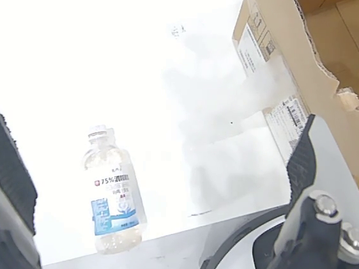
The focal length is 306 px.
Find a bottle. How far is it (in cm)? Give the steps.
Pixel: (113, 195)
Edge pixels: (101, 125), (124, 251)
Size in pixels = sqrt((124 - 101)^2 + (251 - 125)^2) = 128 px
True size: about 17.9 cm
Distance from the camera = focal length * true size / size in pixels = 306 * 17.9 / 128 = 42.8 cm
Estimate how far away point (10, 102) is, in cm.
48.2
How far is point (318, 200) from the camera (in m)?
0.085
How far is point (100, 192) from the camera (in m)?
0.424
